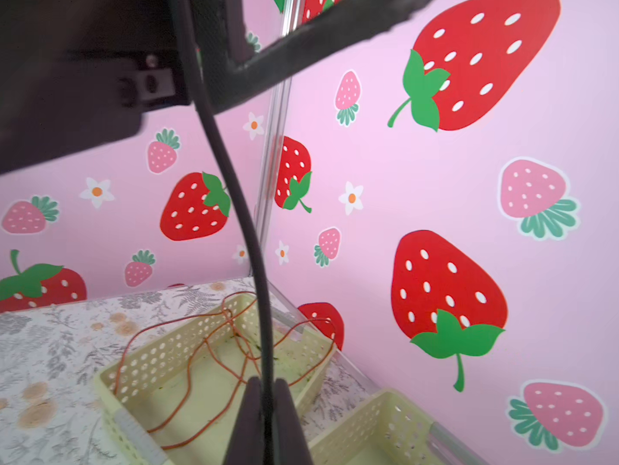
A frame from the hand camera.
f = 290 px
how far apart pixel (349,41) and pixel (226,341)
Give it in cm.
Approx. 55.7 centimetres.
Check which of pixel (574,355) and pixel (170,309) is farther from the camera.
Pixel (170,309).
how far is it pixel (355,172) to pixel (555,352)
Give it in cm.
Approx. 37.6 centimetres.
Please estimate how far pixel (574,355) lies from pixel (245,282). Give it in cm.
Approx. 61.6 centimetres.
